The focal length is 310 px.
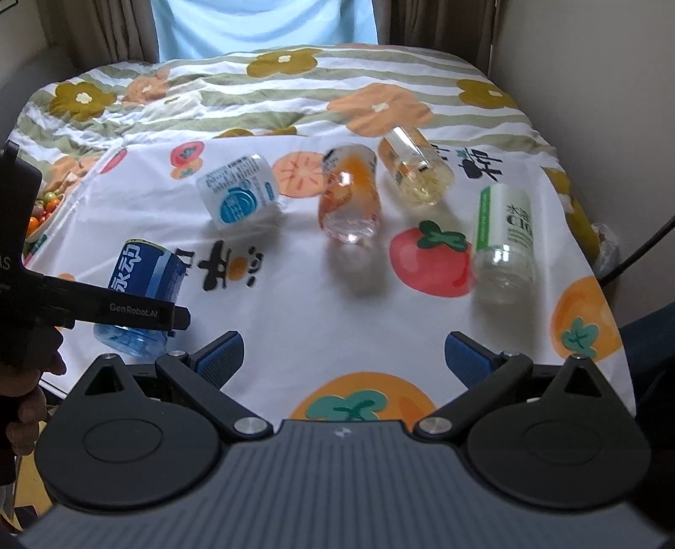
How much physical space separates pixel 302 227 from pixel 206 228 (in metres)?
0.11

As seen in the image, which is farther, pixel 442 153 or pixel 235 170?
pixel 442 153

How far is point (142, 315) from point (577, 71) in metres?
1.13

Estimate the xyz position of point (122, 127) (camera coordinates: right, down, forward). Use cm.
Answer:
(-76.8, -46.4, 84.2)

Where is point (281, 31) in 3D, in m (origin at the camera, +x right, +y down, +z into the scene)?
(-0.295, -1.123, 1.236)

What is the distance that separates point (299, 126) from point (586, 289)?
710 mm

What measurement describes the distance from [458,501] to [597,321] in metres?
0.27

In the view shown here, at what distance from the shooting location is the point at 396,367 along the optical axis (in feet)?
0.81

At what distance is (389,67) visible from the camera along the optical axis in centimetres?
94.3

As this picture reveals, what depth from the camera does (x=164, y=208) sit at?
35.3 cm

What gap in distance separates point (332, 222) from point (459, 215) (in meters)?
0.15

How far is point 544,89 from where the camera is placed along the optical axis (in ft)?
2.66

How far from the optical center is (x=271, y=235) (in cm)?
32.2

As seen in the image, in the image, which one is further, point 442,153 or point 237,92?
point 237,92

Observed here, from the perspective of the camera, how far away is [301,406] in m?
0.23

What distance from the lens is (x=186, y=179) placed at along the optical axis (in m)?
0.38

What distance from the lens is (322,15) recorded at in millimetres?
1190

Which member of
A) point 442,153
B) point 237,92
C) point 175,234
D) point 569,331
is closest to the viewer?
point 569,331

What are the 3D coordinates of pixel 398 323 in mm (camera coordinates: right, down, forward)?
(50, 56, 268)

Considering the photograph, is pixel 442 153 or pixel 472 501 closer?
pixel 472 501

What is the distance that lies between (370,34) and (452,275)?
1.51 m

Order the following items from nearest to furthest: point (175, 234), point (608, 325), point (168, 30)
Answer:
point (608, 325) < point (175, 234) < point (168, 30)

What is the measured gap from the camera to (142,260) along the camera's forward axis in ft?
0.69
